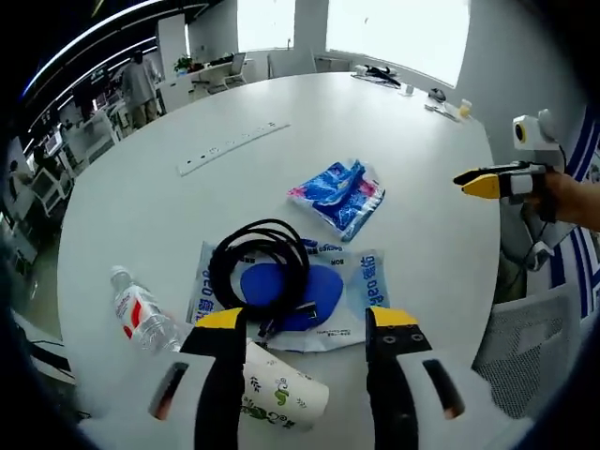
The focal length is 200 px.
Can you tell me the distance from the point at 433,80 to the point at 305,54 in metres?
1.376

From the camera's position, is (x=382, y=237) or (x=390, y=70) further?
(x=390, y=70)

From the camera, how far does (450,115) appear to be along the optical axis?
77.7 cm

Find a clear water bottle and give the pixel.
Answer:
[141,317]

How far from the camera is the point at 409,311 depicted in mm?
193

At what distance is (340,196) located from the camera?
272 millimetres

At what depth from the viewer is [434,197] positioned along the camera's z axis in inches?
12.52

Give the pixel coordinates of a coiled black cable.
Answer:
(260, 270)

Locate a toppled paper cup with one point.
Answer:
(281, 399)

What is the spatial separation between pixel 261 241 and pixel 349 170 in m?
0.213

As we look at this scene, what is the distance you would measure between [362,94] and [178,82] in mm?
2748

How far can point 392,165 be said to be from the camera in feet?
1.217

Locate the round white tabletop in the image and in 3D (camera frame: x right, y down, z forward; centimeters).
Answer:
(395, 141), at (23.2, -21.2, 44.7)

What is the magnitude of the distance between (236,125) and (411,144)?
0.471m

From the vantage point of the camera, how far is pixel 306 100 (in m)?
0.606

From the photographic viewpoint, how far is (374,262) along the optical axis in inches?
8.34

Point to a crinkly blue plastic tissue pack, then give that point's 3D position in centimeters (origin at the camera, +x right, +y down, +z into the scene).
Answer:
(338, 195), at (4.6, -3.8, 27.1)

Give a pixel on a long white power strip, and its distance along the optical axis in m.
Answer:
(232, 147), 0.387 m

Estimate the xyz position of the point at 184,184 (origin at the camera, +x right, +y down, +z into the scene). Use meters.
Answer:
(-0.227, -0.071, 0.313)

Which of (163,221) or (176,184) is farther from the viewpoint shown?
(176,184)

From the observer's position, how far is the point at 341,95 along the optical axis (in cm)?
69.3

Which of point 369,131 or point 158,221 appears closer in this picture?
point 158,221

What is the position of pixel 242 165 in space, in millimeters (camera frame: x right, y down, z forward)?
(-119, -107, 346)
